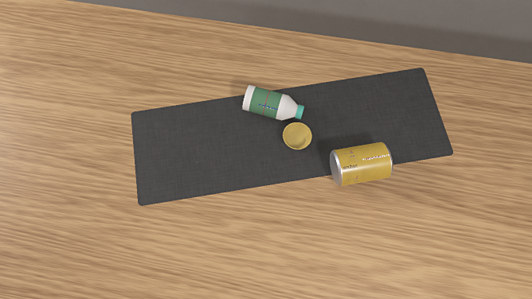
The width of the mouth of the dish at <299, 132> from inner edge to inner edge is 58 mm.
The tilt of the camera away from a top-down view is 19°.
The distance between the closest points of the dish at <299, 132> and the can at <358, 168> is 49 mm.
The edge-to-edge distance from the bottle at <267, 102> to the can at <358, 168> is 97 mm.
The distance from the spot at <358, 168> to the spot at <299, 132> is 162 mm.
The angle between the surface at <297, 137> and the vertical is 90°.
